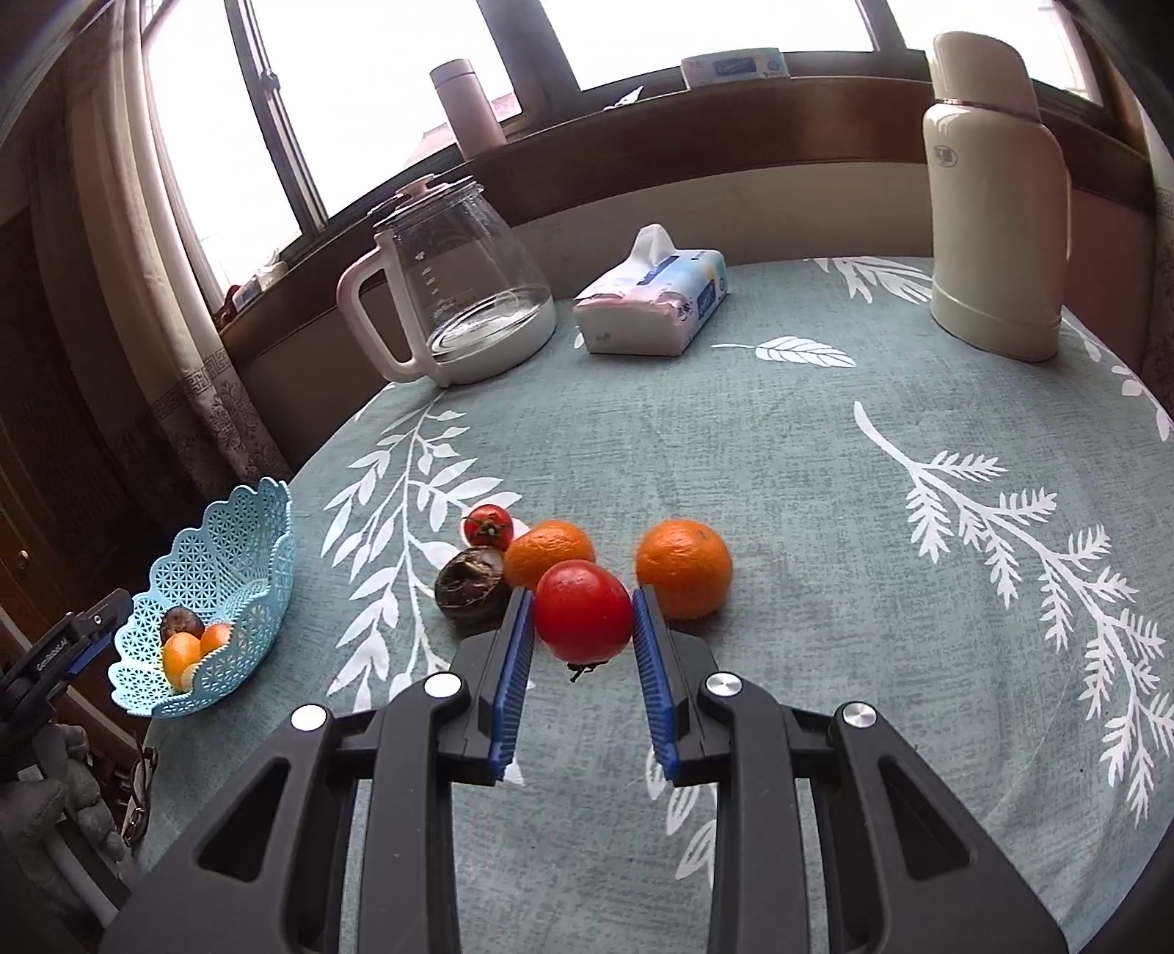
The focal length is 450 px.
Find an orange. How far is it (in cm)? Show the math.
Location: (682, 558)
Opposite edges: (654, 527), (716, 609)
Apparent size = sqrt((716 - 654)**2 + (609 - 527)**2) = 103 px
True size ~ 3.9 cm
Distance = focal length * true size / apparent size = 450 * 3.9 / 103 = 17.0 cm
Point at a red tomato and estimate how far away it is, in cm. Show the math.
Location: (486, 525)
Opposite edges: (464, 522), (513, 530)
Apparent size = sqrt((513 - 464)**2 + (530 - 522)**2) = 50 px
True size ~ 2.6 cm
Distance = focal length * true size / apparent size = 450 * 2.6 / 50 = 23.4 cm
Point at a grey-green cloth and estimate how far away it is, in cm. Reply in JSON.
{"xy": [947, 525], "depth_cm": 15.0}
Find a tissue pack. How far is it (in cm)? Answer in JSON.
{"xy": [646, 306], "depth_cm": 31.4}
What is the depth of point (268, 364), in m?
0.79
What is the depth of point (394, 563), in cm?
25.5
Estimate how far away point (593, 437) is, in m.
0.28
